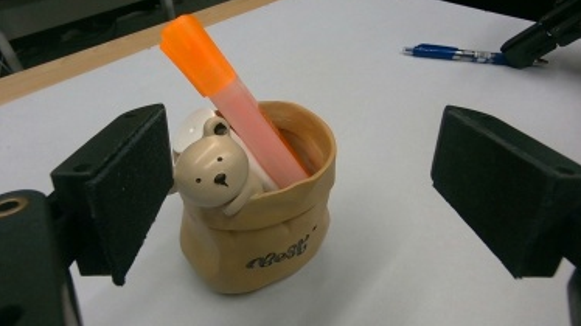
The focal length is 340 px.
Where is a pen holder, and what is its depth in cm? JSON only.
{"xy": [247, 249], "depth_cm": 15.6}
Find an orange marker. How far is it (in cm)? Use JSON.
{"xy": [187, 45], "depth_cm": 14.6}
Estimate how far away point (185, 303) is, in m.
0.18
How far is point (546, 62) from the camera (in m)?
0.37
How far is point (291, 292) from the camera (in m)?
0.19
